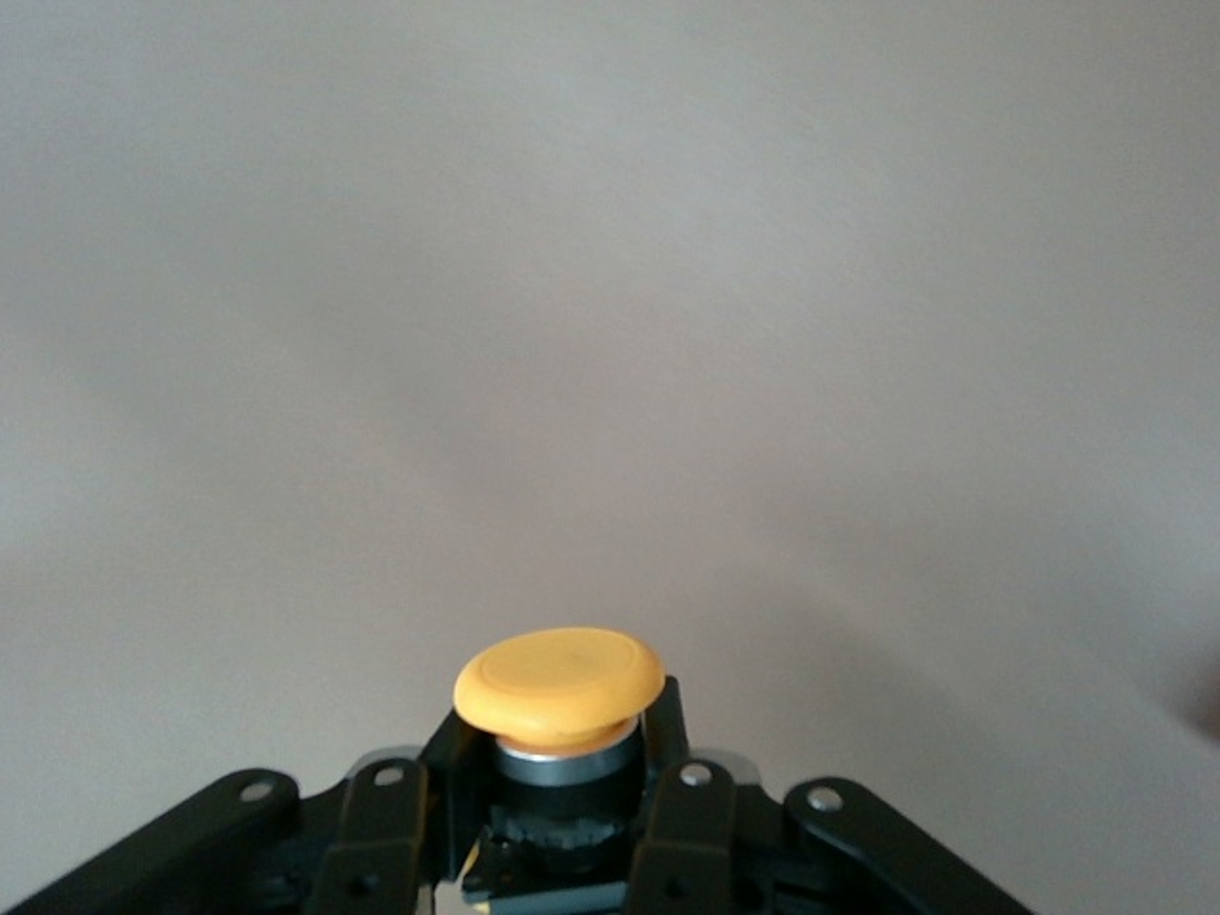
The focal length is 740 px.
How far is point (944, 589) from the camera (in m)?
0.33
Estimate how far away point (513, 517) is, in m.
0.39
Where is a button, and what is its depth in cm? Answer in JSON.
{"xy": [553, 691], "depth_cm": 12.4}
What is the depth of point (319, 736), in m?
0.45
